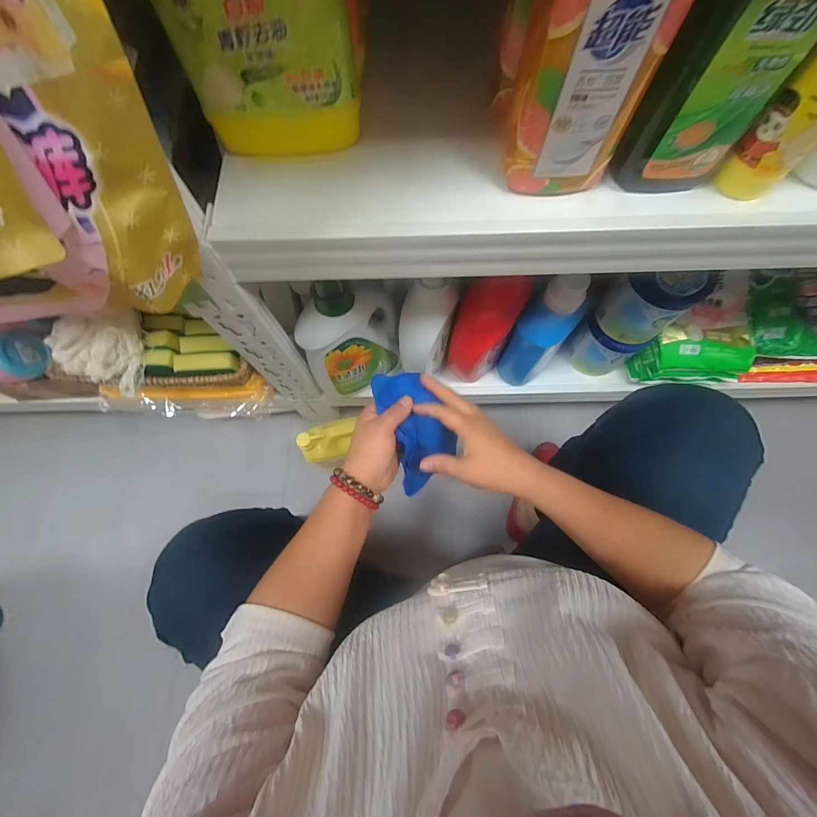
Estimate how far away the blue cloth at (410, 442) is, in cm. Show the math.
Edge pixels: (377, 374), (418, 492)
Real size: about 15.3 cm
Size in pixels = sqrt((418 - 377)^2 + (492 - 374)^2) = 125 px
Focal length: about 370 px
Distance from the camera = focal length * real size / size in pixels = 370 * 15.3 / 125 = 45.3 cm
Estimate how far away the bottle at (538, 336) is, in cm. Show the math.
Edge pixels: (586, 274), (503, 381)
Real size: about 24.0 cm
Size in pixels = sqrt((586 - 503)^2 + (381 - 274)^2) = 135 px
Distance from the camera = focal length * real size / size in pixels = 370 * 24.0 / 135 = 65.8 cm
